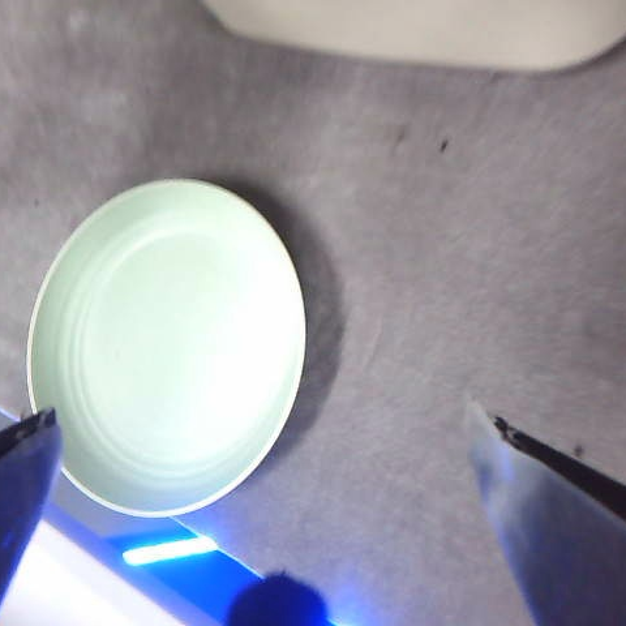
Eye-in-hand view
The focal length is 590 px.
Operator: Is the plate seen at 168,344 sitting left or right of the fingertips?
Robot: left
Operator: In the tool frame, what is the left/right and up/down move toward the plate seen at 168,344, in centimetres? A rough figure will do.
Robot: 6 left, 8 down
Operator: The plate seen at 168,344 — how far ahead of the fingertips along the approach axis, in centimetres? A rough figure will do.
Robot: 22
